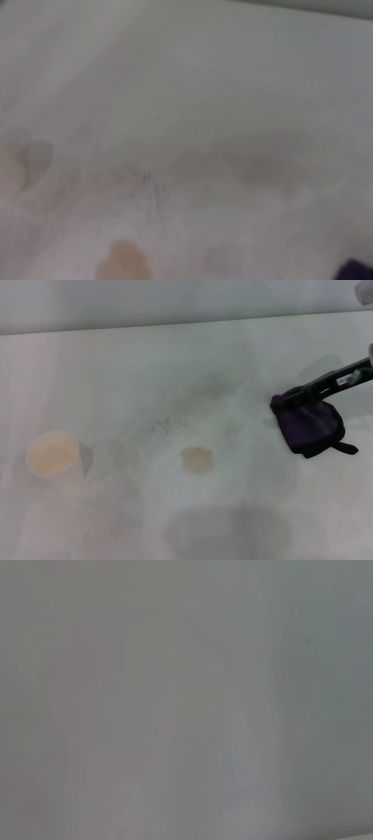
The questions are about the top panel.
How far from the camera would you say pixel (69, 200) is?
360 millimetres
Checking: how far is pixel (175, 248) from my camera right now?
286 millimetres
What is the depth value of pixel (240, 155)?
308 millimetres
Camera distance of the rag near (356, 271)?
228 millimetres
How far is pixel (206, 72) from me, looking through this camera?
380 millimetres
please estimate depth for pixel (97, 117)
413 millimetres
